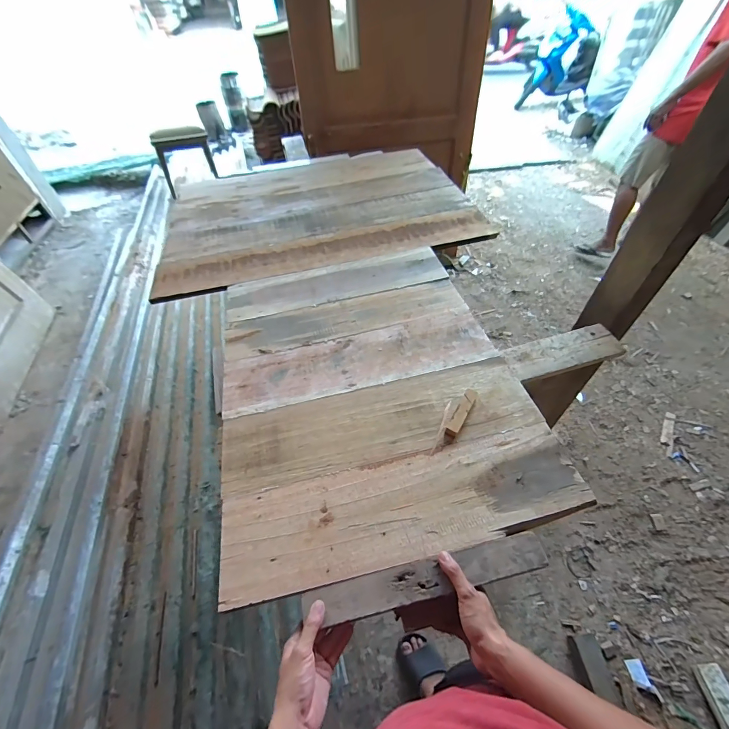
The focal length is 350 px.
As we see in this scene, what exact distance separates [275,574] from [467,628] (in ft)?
1.01

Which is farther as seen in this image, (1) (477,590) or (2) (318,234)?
(2) (318,234)

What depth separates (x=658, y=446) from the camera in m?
1.54

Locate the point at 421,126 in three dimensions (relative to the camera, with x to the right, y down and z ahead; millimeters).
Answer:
(342, -1432, 2105)

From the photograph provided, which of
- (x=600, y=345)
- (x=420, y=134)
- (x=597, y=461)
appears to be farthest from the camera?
(x=420, y=134)

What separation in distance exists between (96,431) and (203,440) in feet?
1.28

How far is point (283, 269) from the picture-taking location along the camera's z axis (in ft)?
3.77

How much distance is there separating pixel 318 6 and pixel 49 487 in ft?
7.54

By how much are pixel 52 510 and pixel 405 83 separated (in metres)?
2.53

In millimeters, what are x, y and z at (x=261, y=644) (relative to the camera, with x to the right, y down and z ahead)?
(-303, 827, 1033)

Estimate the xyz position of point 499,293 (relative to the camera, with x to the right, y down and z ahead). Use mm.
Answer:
(899, -472, 2333)

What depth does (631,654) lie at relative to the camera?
114.3 centimetres

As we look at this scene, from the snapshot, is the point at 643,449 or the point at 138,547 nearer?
the point at 138,547

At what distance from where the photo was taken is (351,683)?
44.97 inches

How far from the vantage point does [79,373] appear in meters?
1.54

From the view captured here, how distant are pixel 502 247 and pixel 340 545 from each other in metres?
2.61

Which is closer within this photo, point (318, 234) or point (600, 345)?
point (600, 345)

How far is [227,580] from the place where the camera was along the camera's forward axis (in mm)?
582

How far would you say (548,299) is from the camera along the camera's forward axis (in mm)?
2227

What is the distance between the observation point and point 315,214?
4.430 ft

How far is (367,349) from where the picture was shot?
888 mm

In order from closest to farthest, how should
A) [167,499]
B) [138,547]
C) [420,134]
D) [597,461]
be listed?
[138,547] → [167,499] → [597,461] → [420,134]

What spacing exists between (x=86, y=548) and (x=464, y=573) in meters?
1.20
